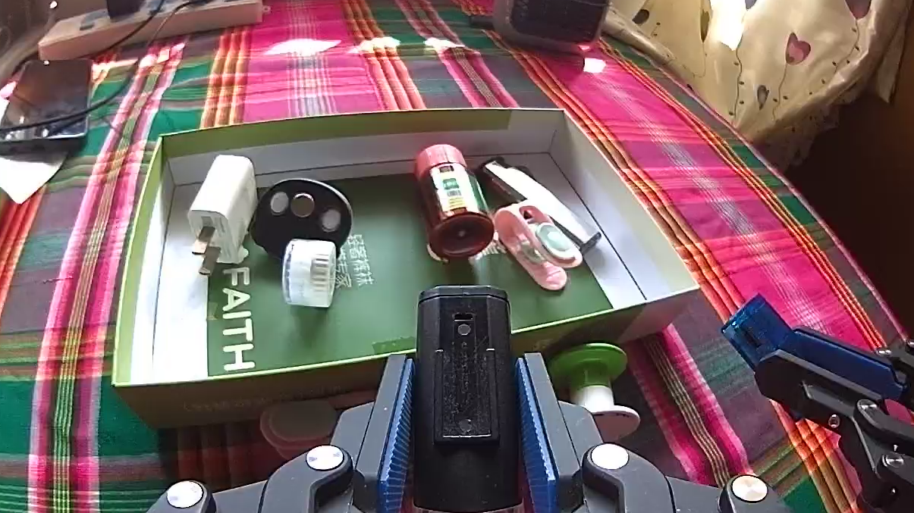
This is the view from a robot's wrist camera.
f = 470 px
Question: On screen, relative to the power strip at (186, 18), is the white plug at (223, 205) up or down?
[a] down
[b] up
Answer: a

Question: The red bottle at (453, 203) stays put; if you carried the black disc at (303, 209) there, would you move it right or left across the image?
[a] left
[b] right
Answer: b

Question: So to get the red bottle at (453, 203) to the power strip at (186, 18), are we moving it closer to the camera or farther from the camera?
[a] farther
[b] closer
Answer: a

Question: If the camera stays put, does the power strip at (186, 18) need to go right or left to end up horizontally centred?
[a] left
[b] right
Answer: b

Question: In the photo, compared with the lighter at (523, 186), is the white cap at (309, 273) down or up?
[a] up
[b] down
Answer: b

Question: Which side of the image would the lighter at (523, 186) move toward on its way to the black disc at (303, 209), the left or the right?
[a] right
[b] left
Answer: b

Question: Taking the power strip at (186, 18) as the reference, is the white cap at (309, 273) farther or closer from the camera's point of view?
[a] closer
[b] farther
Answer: a

